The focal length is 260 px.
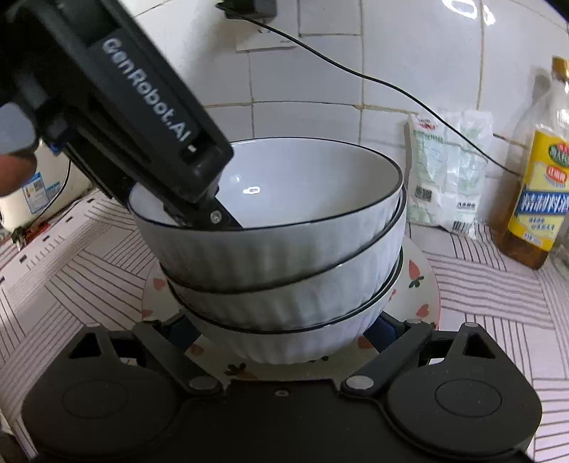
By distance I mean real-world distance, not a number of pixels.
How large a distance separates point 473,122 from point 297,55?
22.4 centimetres

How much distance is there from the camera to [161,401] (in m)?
0.047

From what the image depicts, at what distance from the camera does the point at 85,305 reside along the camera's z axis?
21.4 cm

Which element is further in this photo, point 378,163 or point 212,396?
point 378,163

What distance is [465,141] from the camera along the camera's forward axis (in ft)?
0.720

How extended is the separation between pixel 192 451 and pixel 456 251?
305mm

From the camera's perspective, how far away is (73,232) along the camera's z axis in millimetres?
325

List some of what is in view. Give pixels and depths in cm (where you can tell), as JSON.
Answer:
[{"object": "white appliance", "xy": [39, 192]}, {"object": "white plate", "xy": [420, 285], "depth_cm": 16.5}, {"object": "black cable", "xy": [357, 73]}]

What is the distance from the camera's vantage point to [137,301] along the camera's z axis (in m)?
0.219

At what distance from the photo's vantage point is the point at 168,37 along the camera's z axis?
285 millimetres

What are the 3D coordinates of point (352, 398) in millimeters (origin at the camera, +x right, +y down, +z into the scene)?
(17, 35, 52)

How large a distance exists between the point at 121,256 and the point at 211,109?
0.247 meters

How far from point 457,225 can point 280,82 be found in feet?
0.926

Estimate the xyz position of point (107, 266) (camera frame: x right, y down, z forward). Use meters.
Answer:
(-0.203, 0.021, 0.261)

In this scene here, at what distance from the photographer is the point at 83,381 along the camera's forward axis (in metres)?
0.046

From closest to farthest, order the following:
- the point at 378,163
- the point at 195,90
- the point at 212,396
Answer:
the point at 212,396
the point at 378,163
the point at 195,90

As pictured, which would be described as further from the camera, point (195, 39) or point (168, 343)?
point (195, 39)

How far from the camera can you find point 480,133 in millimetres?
211
